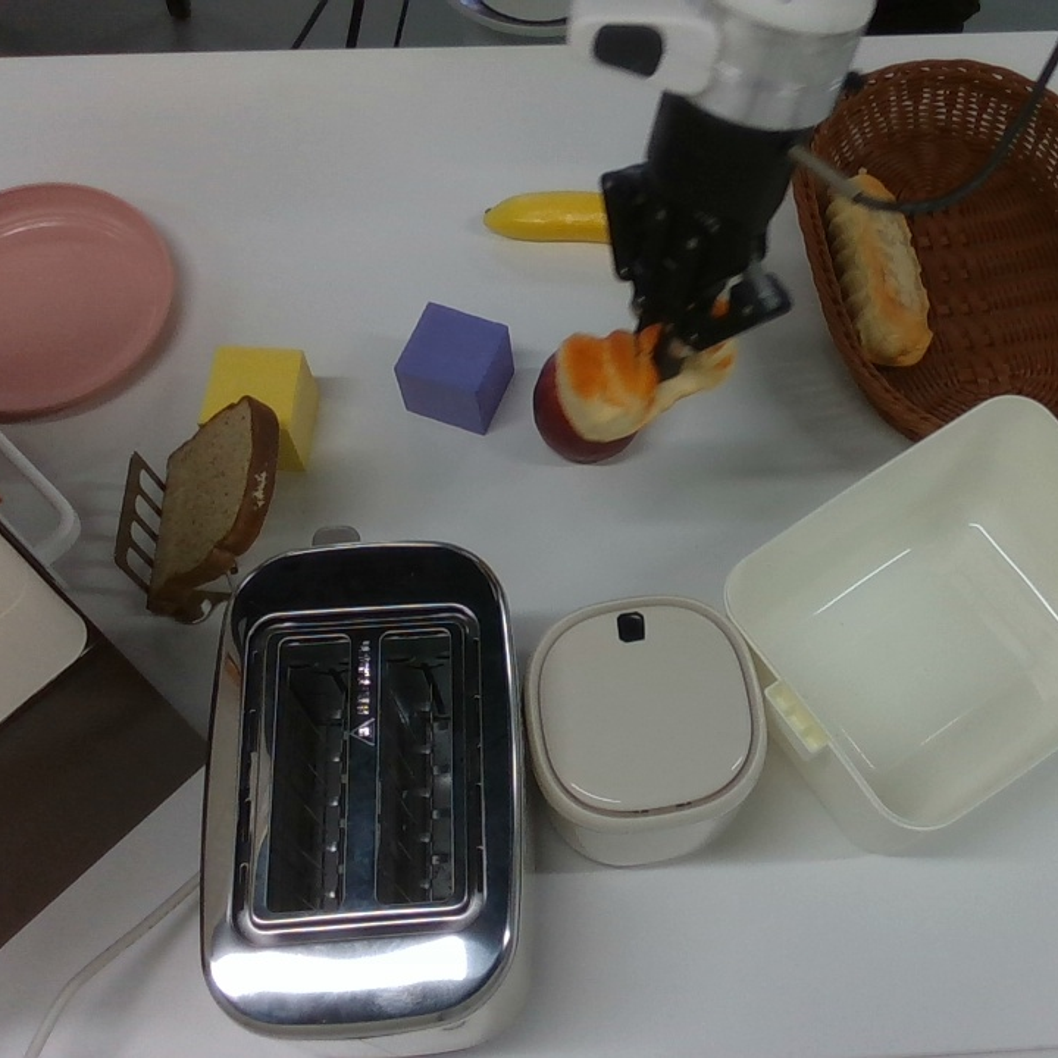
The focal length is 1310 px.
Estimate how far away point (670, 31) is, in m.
0.578
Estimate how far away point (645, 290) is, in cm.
72.0
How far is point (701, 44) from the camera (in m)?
0.577
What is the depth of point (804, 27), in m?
0.568
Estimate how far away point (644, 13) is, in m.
0.577
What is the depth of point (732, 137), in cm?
60.9
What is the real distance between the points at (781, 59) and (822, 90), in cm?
3.0
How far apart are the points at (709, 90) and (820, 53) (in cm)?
5.2
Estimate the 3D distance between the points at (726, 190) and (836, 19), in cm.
9.6
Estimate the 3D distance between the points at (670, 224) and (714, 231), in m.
0.029
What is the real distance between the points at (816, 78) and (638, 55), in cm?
8.0
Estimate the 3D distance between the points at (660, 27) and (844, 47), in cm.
8.2
